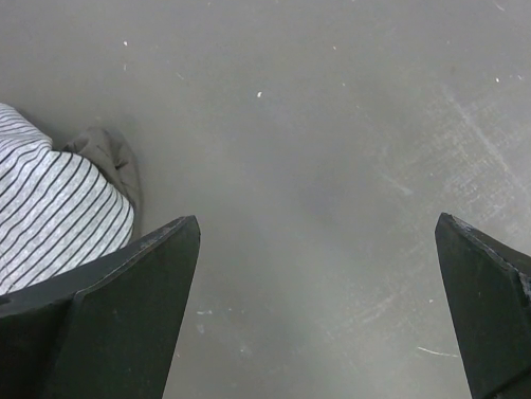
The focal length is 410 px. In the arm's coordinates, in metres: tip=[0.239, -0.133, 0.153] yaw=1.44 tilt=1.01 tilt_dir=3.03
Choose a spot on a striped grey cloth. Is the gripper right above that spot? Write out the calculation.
Striped grey cloth: pixel (44, 212)
Where the gripper would land: (323, 229)
Error right in the picture ≈ -0.164 m
Error up in the picture ≈ 0.009 m
Picture right, in the arm's axes = (cos(yaw), sin(yaw)) = (cos(1.44), sin(1.44)) = (0.130, 0.991)
Picture up, in the arm's axes = (-sin(yaw), cos(yaw)) = (-0.991, 0.130)
Move = error right × picture right + error up × picture up = -0.164 × (0.130, 0.991) + 0.009 × (-0.991, 0.130) = (-0.030, -0.161) m
Goal = tip + move = (0.239, -0.133) + (-0.030, -0.161) = (0.209, -0.294) m
Distance to move = √((-0.030)² + (-0.161)²) = 0.164 m
Lined up (within 0.02 m)? 0.164 ≥ 0.02, so no
